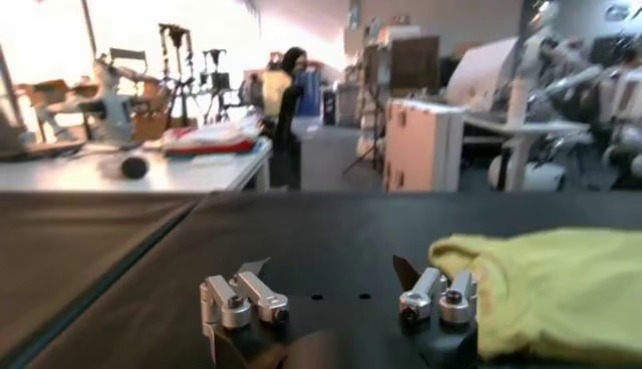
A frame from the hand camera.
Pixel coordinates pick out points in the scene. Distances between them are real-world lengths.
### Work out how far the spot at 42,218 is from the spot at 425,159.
121.7 centimetres

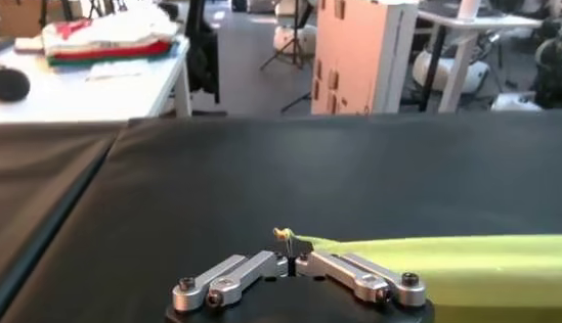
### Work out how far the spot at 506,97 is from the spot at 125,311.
242.6 centimetres

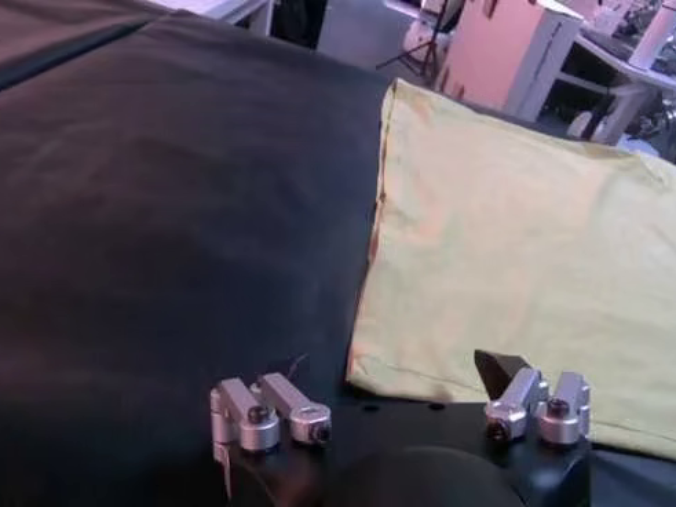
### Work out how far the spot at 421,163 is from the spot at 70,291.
31.4 centimetres

